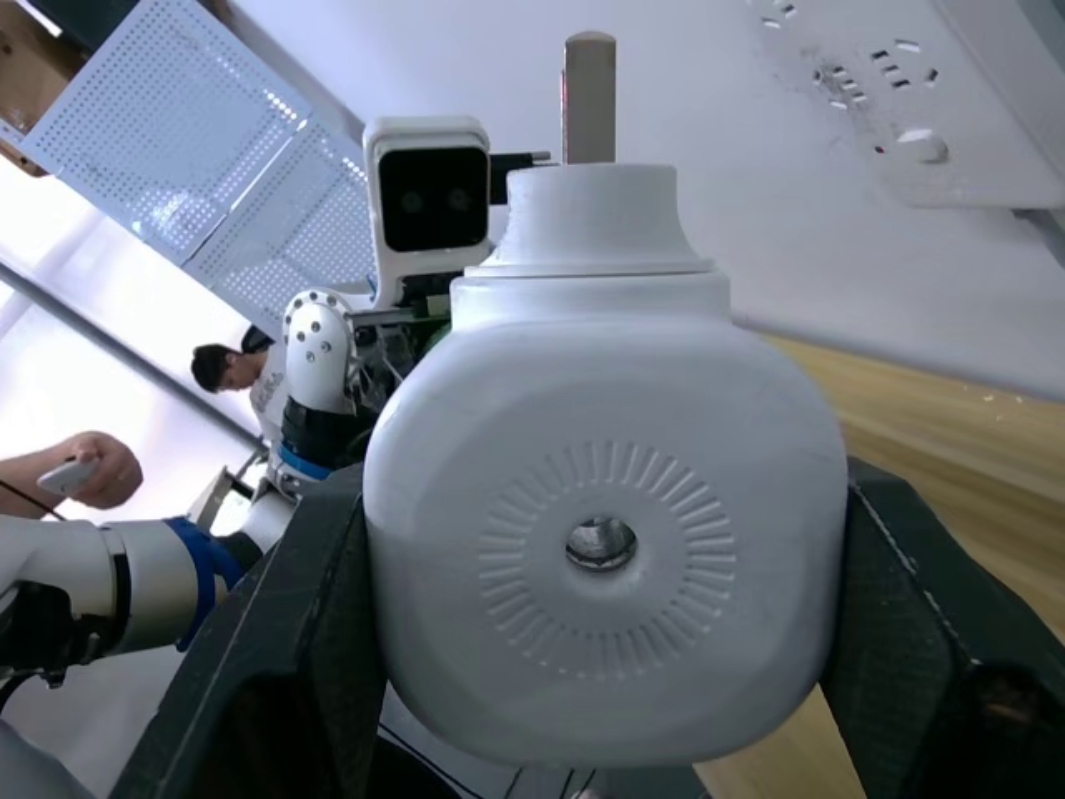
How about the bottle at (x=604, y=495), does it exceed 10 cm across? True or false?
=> false
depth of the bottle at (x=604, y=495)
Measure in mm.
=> 75 mm
